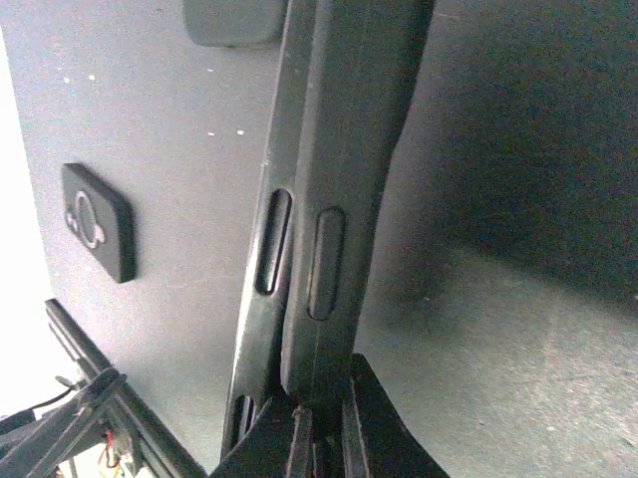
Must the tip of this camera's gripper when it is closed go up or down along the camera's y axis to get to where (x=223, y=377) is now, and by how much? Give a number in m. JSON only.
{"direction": "down", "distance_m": 0.058}

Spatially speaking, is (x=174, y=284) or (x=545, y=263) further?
(x=174, y=284)

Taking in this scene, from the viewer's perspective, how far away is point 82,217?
377 mm

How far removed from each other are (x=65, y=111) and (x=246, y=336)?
426 millimetres

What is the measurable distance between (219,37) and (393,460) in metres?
0.179

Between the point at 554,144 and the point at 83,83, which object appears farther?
the point at 83,83

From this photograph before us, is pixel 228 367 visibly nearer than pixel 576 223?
No

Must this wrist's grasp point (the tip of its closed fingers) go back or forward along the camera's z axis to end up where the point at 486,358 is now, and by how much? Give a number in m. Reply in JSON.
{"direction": "forward", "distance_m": 0.029}

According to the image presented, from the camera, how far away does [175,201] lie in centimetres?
25.6

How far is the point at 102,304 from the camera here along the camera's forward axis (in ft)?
1.416

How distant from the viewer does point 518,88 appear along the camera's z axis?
103 millimetres

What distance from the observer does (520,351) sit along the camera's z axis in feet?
0.382

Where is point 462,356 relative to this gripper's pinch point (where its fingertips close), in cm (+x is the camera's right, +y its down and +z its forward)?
(4.7, 0.6, 3.5)

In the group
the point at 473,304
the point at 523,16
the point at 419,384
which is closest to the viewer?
the point at 523,16

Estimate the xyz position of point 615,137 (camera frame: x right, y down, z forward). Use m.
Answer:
(0.071, -0.024, 0.091)

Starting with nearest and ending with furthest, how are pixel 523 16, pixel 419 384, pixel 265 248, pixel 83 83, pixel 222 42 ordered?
1. pixel 265 248
2. pixel 523 16
3. pixel 419 384
4. pixel 222 42
5. pixel 83 83

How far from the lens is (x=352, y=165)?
5.3 cm

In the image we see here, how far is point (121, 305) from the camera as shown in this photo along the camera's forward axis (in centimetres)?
38.5

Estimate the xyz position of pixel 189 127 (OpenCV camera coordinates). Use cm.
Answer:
(-7.2, -6.5, 22.5)

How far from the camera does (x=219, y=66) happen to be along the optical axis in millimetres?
194

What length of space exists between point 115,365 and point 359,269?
473mm

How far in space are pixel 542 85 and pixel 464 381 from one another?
0.310 ft

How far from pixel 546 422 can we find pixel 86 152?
40.8 cm

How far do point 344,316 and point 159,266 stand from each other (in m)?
0.264

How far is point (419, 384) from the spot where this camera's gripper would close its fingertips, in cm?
6.6

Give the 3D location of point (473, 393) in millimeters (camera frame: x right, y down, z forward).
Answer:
(53, 52, 131)

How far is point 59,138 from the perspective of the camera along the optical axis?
42.4 centimetres
